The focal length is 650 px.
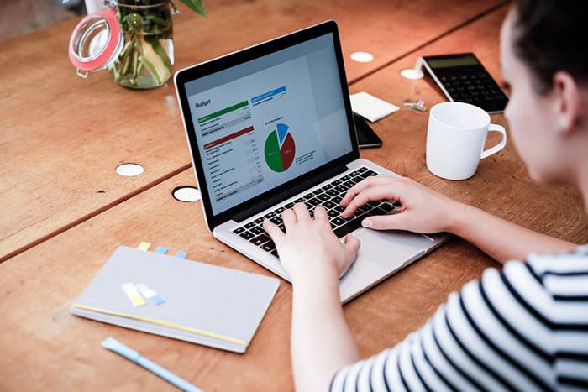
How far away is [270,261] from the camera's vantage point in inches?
39.9

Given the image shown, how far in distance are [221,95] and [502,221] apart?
0.51 metres

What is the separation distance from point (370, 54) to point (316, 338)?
113 centimetres

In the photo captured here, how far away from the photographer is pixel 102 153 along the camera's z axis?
1.31 meters

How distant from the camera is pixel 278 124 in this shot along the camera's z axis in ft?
3.73

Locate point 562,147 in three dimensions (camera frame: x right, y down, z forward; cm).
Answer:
(29, -5, 71)

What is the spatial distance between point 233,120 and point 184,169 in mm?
242

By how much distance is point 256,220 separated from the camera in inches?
43.3

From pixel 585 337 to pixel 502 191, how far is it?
67 cm

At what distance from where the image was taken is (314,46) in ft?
3.85

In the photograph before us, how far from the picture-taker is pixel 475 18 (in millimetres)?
2070

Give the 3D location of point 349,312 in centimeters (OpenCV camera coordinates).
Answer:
(8, 17, 95)

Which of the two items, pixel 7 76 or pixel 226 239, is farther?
pixel 7 76

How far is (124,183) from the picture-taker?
4.00ft

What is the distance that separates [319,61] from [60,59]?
0.80 metres

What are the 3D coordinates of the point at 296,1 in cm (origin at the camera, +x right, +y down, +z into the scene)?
(1, -61, 206)

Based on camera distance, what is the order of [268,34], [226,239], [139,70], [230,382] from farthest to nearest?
1. [268,34]
2. [139,70]
3. [226,239]
4. [230,382]

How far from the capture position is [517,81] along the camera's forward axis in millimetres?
727

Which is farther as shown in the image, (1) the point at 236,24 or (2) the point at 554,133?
(1) the point at 236,24

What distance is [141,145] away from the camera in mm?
1345

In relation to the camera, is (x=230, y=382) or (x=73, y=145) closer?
(x=230, y=382)

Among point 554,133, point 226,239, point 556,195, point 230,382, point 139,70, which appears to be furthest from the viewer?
point 139,70

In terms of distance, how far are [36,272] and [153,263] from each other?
0.60 feet
